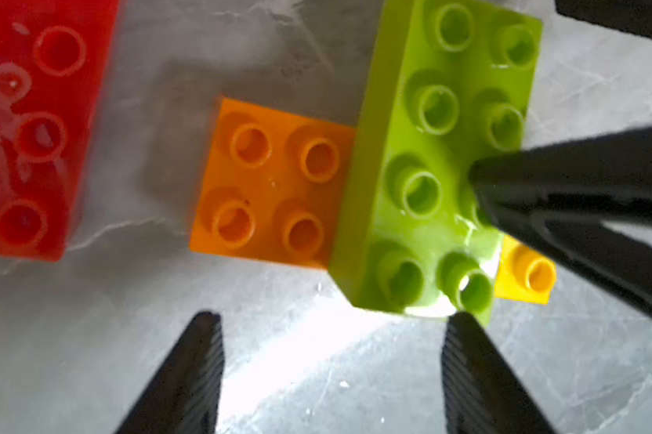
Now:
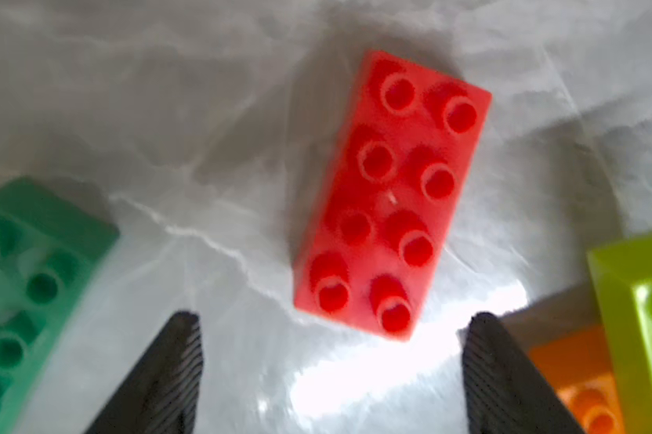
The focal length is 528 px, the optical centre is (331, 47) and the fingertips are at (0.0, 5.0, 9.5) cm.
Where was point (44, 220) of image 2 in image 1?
out of view
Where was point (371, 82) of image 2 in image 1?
out of view
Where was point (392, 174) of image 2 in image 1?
out of view
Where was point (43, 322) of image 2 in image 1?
out of view
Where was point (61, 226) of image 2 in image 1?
out of view
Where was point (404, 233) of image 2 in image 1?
[18, 118]
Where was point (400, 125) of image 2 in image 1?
out of view
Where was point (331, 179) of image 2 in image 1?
out of view
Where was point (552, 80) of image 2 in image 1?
out of view
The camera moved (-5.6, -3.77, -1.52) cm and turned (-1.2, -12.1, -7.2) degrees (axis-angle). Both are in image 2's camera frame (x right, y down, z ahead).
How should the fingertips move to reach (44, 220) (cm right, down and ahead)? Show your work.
In image 1: out of view, so can't triangulate
Depth by eye ≈ 13.1 cm
Right of the camera ≈ -7.1 cm
Down from the camera ≈ 4.0 cm
Offset = (right, down, depth) - fingertips = (-7.1, 4.0, 13.1) - (0.0, 5.0, 9.5) = (-7.1, -1.0, 3.6) cm
If I closed now, would that point be between the fingertips? no
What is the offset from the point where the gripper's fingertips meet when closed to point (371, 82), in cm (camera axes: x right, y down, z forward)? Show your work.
In image 1: out of view, so can't triangulate
Depth by eye ≈ 13.0 cm
Right of the camera = (x - centre x) · depth / focal length = (371 - 331) · 13.0 / 528 = 1.0 cm
Down from the camera = (y - centre y) · depth / focal length = (82 - 47) · 13.0 / 528 = 0.9 cm
Offset = (right, down, depth) - fingertips = (1.0, 0.9, 13.0) - (0.0, 5.0, 9.5) = (1.0, -4.1, 3.5) cm
If I closed now, would that point be between the fingertips? no
